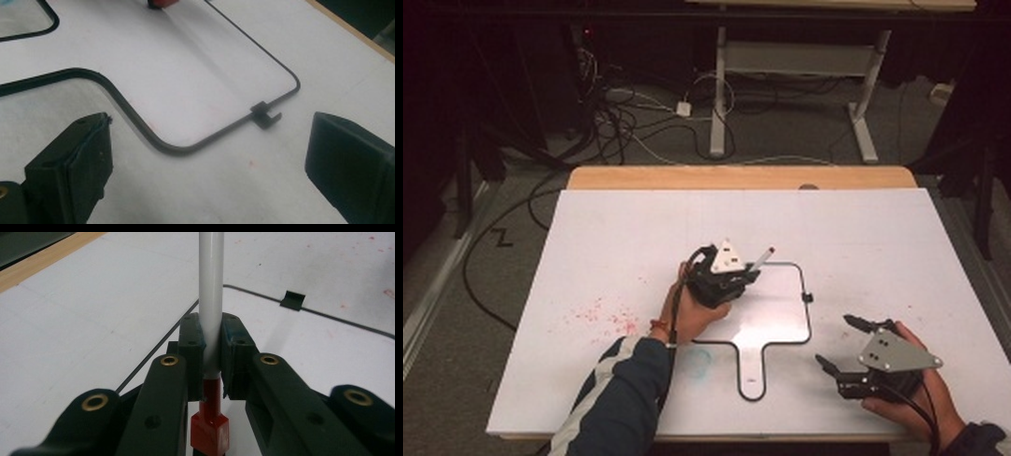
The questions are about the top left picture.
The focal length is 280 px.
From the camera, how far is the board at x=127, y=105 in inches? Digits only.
6.5
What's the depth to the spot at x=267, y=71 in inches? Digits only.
9.7
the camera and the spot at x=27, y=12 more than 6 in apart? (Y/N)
Y.
